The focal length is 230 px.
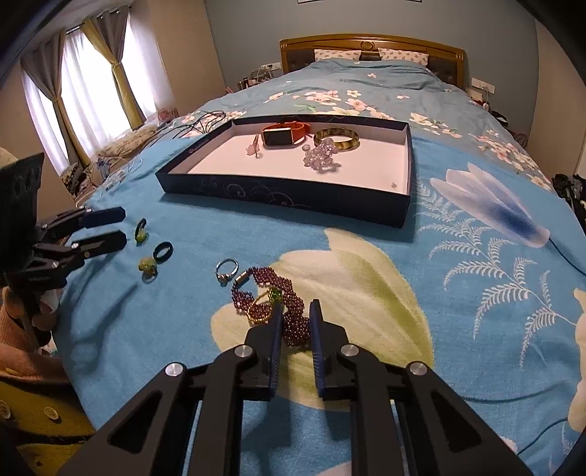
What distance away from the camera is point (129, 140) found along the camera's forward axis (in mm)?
1553

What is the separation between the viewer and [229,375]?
0.061 meters

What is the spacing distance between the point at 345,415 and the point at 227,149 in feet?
1.184

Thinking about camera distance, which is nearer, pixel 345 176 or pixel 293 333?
pixel 293 333

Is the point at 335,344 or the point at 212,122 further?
the point at 212,122

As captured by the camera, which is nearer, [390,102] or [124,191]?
[124,191]

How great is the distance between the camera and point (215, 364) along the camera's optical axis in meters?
0.066

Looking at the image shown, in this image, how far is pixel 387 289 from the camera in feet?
0.438

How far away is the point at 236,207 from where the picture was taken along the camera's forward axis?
214 millimetres

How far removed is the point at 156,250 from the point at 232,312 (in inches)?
4.46

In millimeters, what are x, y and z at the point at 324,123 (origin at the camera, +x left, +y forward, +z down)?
(-45, 292, -194)

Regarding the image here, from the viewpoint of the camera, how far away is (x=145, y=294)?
0.161m

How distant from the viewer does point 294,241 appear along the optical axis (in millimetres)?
172

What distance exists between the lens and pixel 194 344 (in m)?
0.128

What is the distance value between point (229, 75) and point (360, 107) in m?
2.548

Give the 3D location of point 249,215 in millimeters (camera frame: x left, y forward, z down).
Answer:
(40, 201, -35)

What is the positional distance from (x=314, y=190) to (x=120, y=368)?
211mm

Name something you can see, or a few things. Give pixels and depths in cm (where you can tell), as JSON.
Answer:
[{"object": "dark blue tray", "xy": [278, 194], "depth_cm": 19.2}, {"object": "purple bead bracelet", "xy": [294, 304]}, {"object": "silver ring", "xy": [225, 271]}]
